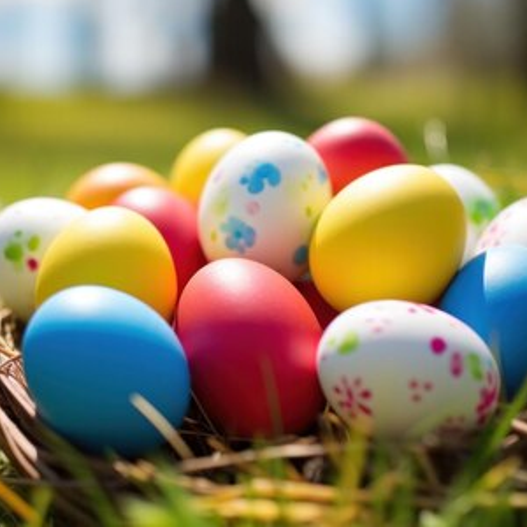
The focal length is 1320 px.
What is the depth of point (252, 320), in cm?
41.2
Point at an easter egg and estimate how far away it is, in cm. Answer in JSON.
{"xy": [406, 371], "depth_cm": 38.7}
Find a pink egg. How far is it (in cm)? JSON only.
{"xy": [250, 348], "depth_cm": 40.8}
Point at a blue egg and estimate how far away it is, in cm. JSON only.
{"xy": [104, 369], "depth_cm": 39.0}
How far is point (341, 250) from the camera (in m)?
0.447
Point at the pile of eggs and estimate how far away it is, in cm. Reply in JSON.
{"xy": [287, 292], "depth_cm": 43.0}
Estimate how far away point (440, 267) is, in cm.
44.7
